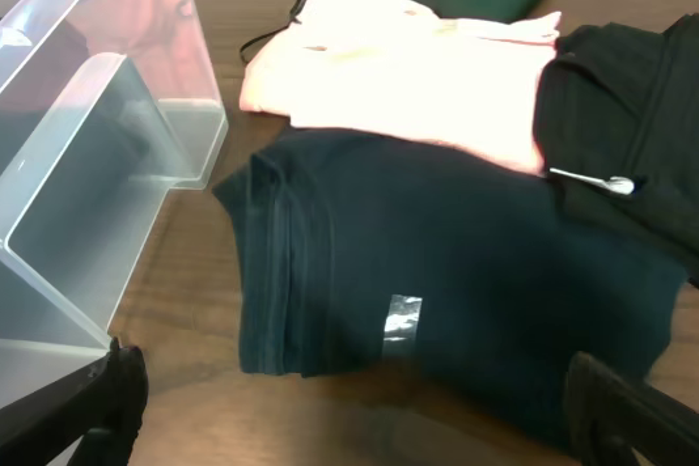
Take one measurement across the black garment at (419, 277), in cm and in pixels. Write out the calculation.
Physical span ≈ 18.6 cm
Opposite edges: (235, 233), (668, 337)
Apparent span = √((668 − 235)² + (337 − 233)²) = 445 px
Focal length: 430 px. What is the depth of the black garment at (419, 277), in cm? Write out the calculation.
Depth = focal length × physical span ÷ apparent span = 430 × 18.6 ÷ 445 = 18.0 cm
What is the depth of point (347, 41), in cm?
25.2
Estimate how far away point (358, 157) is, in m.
0.212
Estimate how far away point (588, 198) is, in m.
0.184
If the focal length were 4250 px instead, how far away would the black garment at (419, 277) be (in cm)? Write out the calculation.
Depth = focal length × physical span ÷ apparent span = 4250 × 18.6 ÷ 445 = 177.6 cm
